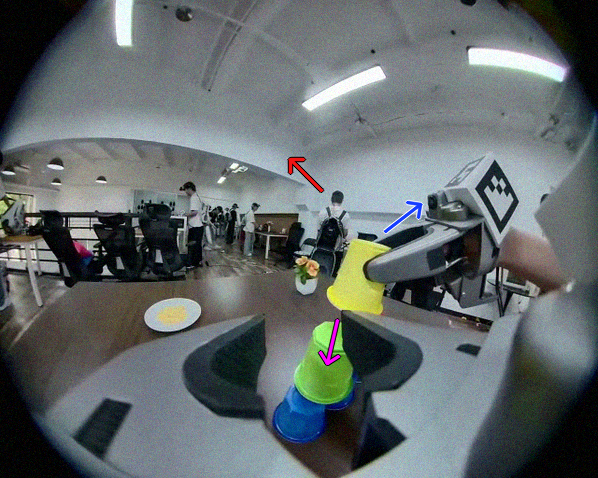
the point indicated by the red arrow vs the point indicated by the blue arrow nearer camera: point indicated by the blue arrow
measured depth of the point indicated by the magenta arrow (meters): 0.11
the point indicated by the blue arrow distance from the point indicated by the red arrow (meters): 2.75
